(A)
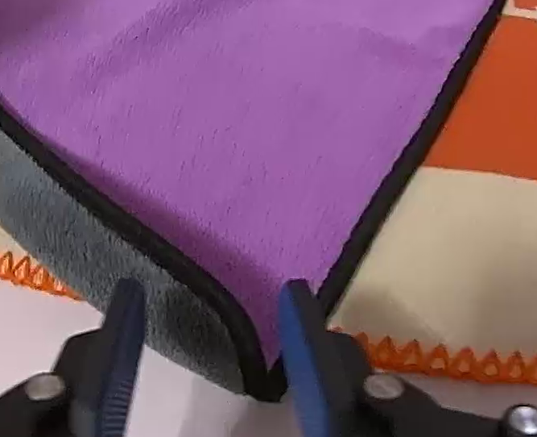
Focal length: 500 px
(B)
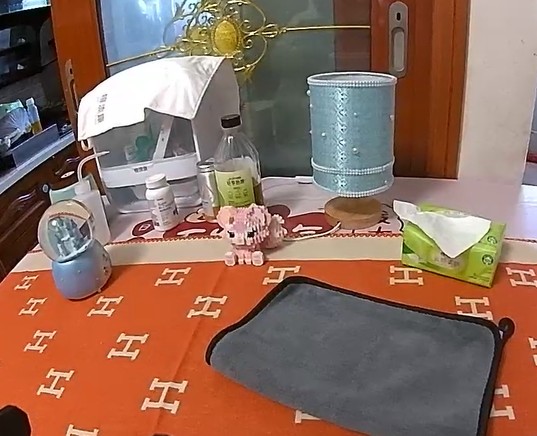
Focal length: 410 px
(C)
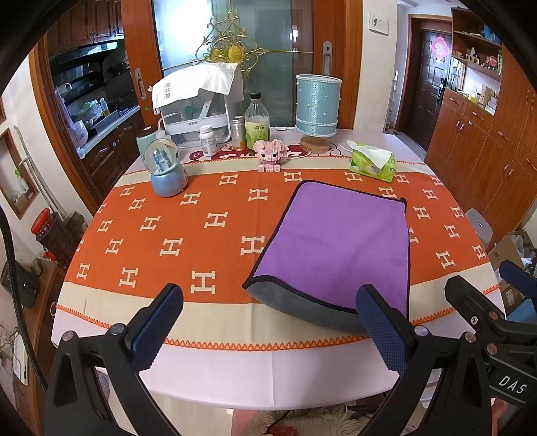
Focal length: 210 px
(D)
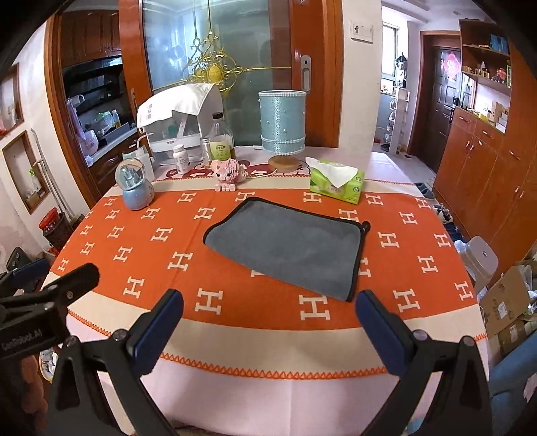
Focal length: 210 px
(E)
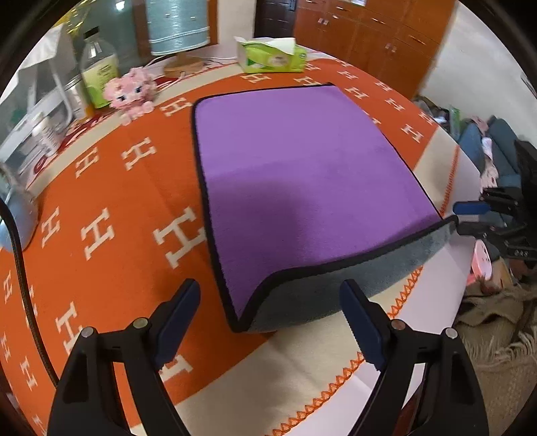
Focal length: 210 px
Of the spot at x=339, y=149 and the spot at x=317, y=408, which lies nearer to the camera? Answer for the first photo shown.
spot at x=317, y=408
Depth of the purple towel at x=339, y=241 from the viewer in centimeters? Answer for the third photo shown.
38.9
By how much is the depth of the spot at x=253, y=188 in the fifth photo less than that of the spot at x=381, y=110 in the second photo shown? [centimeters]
36.9
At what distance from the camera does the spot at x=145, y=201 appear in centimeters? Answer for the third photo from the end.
50.8
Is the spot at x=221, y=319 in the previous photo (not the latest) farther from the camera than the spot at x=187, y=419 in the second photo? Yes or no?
No
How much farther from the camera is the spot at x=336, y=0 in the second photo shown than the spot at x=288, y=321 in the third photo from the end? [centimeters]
45.1
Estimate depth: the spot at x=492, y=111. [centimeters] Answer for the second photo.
74.9
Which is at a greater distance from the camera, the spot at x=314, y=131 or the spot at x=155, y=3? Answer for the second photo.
spot at x=155, y=3
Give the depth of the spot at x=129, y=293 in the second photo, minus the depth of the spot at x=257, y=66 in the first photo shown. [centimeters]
38.5
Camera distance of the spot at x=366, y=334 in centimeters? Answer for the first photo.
16.2
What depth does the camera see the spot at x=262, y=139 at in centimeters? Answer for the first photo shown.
19.5
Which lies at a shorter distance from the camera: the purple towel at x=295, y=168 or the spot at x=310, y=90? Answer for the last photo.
purple towel at x=295, y=168
